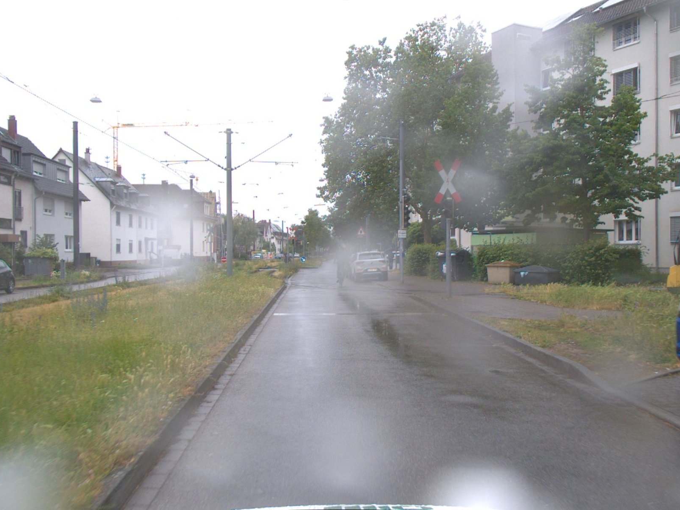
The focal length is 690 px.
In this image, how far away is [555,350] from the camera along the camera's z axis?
10.1 m

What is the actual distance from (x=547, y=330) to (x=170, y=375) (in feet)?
25.9

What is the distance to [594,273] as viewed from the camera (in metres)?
26.3

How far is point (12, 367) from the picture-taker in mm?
7246

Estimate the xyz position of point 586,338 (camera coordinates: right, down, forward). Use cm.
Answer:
(407, 131, 1134)

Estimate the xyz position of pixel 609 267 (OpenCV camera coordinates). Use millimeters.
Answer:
(12587, 548, 32009)

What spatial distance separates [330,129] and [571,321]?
4645 centimetres

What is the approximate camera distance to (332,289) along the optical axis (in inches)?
1104

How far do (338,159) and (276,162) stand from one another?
2775 cm

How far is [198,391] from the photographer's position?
7.00 metres

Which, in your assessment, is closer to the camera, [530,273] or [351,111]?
[530,273]

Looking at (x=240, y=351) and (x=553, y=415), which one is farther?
(x=240, y=351)

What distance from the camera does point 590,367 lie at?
8.53m

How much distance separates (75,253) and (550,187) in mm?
45029

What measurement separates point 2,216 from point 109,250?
2532 cm

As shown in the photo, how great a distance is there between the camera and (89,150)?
7974 centimetres

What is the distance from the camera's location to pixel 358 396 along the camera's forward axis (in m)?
7.41

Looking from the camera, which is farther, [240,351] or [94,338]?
[240,351]

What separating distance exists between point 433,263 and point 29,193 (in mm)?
31914

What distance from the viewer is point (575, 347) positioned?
35.0 feet

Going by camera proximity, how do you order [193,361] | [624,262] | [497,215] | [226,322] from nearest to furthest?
[193,361], [226,322], [624,262], [497,215]

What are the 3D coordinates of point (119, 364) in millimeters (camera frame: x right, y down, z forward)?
(-2282, 1079, 7118)

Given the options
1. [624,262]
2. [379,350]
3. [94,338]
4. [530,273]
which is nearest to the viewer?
[94,338]
